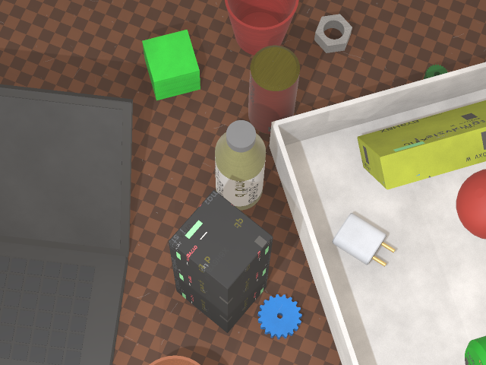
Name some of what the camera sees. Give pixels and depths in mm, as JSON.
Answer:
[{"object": "box", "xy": [220, 260], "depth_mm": 1118}, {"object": "cup", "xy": [260, 18], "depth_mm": 1420}]

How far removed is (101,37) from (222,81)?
0.155m

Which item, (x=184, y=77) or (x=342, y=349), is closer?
(x=342, y=349)

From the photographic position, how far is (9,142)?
123.4cm

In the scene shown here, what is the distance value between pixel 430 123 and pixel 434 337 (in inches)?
9.36

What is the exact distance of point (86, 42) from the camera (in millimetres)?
1411

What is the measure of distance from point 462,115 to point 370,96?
109mm

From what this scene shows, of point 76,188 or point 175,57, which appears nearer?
point 76,188

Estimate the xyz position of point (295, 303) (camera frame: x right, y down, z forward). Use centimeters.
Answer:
(5.7, 13.2, 130.1)

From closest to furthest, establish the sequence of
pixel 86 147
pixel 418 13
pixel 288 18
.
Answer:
1. pixel 86 147
2. pixel 288 18
3. pixel 418 13

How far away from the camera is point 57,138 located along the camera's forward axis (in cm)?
122.6

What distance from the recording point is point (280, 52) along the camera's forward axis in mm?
1263

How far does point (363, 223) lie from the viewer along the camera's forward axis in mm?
1319

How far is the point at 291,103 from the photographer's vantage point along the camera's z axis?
1309 mm

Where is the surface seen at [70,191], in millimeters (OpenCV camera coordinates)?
(-184, 9, 1266)

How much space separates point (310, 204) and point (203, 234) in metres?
0.249

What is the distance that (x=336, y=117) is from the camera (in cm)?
133.4

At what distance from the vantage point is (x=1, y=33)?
141.3 cm
